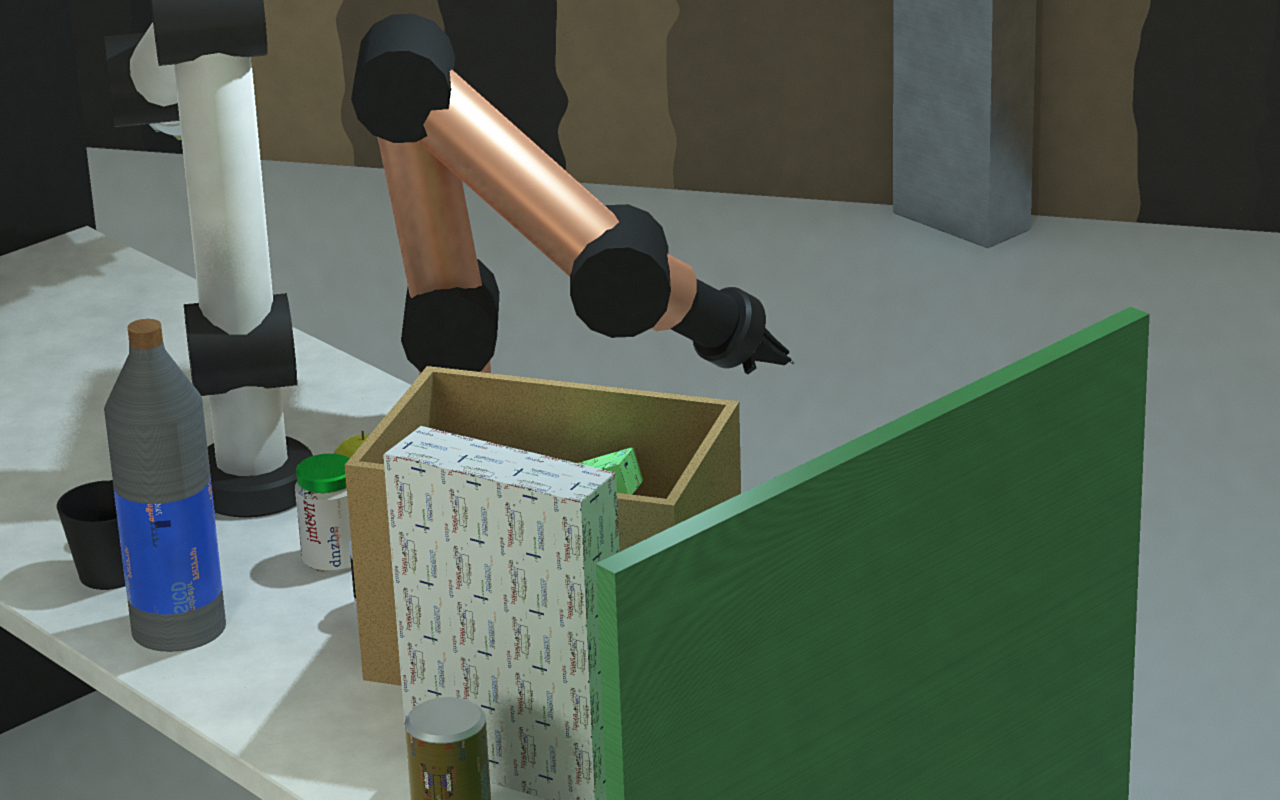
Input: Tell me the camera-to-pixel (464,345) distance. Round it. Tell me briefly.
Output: 314 cm or so.
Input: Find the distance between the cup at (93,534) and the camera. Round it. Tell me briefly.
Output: Roughly 298 cm from the viewpoint.
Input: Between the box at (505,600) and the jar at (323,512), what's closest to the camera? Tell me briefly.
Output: Should be the box.
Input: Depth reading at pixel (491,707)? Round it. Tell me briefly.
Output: Its depth is about 267 cm.
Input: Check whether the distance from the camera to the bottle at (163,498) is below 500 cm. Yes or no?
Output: Yes.
